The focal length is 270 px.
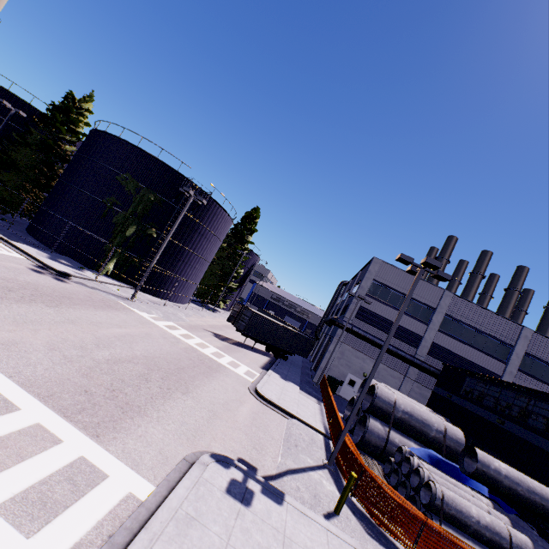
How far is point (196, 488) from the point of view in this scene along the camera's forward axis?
22.2 feet

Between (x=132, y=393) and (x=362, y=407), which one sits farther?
(x=362, y=407)

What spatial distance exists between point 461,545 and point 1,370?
577 inches

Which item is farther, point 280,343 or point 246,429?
point 280,343

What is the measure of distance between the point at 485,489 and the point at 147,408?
15.6 metres

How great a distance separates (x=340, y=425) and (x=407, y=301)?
7473 mm

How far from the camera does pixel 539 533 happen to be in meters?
11.9

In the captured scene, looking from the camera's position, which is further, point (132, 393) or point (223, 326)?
point (223, 326)

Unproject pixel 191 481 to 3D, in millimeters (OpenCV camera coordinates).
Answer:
(-2077, 5197, 6887)

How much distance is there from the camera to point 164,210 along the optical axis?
89.0 feet

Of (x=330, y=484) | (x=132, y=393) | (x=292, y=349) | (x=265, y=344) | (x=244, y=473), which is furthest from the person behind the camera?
(x=292, y=349)

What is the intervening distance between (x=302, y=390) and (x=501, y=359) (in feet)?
69.0

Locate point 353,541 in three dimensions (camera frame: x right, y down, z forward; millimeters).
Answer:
(2270, 7643, 7852)

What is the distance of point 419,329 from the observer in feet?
94.8

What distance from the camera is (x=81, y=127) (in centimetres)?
3109

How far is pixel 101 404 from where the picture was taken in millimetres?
8406

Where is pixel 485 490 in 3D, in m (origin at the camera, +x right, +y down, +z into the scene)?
(9.88, 10.08, 12.83)

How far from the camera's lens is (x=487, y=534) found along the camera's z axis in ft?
32.8

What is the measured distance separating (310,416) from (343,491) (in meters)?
7.83

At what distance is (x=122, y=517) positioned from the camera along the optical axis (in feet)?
17.9

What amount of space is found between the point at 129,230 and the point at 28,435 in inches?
857

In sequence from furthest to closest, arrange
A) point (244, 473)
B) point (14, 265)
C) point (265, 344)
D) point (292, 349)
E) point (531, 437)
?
point (292, 349)
point (265, 344)
point (14, 265)
point (531, 437)
point (244, 473)

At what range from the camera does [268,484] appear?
8.37m
